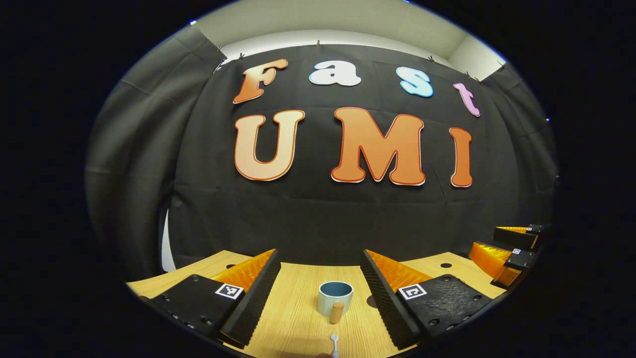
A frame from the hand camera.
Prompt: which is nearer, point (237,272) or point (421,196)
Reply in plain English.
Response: Point (237,272) is the nearer one.

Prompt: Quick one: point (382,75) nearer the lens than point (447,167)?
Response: No

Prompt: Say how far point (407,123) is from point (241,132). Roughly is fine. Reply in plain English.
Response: roughly 27in

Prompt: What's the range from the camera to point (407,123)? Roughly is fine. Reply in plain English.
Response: 21in, roughly.

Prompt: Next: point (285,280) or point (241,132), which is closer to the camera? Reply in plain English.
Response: Point (285,280) is closest.

